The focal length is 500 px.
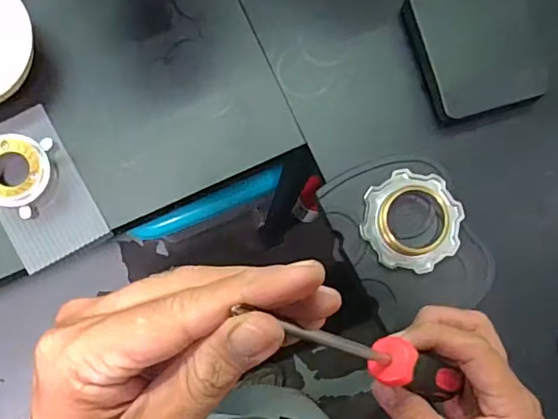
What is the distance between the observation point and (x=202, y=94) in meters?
0.610

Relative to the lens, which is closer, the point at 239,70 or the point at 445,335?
the point at 445,335

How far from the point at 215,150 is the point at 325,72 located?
15.8 cm

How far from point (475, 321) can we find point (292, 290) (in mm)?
187

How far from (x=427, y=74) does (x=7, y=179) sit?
489mm

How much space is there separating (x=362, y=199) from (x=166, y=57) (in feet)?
0.935

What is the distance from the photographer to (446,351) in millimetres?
271

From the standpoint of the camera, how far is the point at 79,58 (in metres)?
0.592

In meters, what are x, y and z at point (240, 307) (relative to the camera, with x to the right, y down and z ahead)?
(-0.013, 0.033, 0.160)

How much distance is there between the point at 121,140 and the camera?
58.5 cm

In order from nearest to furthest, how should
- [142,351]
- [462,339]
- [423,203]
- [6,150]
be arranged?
1. [142,351]
2. [462,339]
3. [6,150]
4. [423,203]

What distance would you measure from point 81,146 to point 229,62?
0.198 metres

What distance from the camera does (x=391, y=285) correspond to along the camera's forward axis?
55.7 cm

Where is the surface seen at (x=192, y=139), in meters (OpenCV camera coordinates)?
(-0.104, -0.079, 0.598)

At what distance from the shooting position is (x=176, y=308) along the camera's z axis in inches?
6.24

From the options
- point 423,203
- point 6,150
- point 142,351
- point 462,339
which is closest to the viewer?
point 142,351

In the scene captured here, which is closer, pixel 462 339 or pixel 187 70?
pixel 462 339

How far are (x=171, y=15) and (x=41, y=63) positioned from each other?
158mm

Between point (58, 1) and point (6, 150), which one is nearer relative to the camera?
point (6, 150)

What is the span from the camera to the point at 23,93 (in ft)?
1.858

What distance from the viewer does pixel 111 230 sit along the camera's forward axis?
1.795 ft

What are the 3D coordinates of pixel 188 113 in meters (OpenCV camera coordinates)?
(-0.109, -0.111, 0.605)

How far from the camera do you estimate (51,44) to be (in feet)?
1.923
